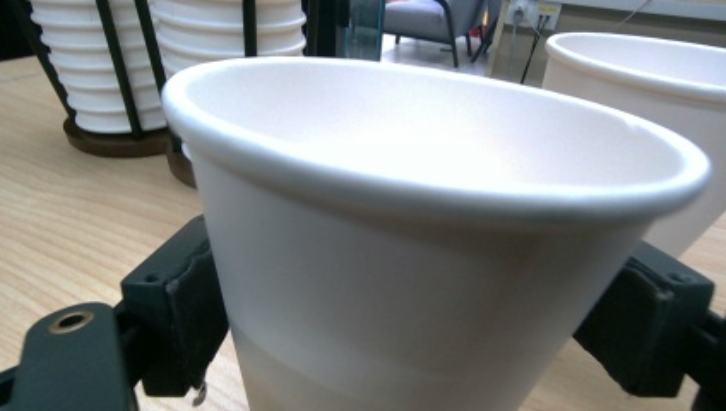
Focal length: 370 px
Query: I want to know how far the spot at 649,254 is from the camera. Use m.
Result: 0.070
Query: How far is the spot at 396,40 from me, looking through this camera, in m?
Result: 3.764
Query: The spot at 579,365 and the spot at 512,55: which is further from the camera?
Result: spot at 512,55
